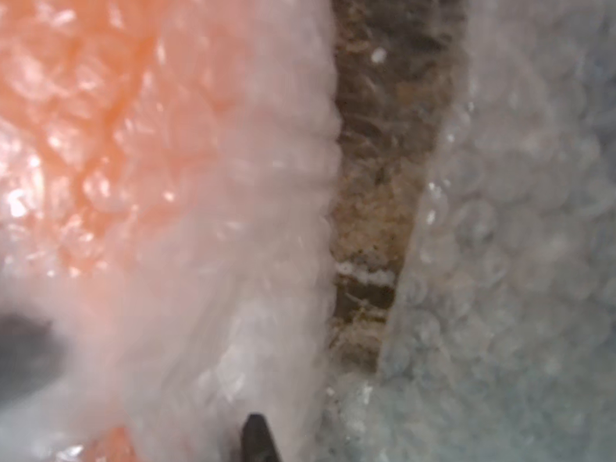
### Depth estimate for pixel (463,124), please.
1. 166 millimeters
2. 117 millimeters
2

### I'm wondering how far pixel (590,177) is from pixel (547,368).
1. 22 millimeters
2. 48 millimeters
2

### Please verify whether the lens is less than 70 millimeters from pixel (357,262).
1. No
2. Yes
1

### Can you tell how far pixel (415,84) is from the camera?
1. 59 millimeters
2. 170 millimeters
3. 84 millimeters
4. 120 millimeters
4

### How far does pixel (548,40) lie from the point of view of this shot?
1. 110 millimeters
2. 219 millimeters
1

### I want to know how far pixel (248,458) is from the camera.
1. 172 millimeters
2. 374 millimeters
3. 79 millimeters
3

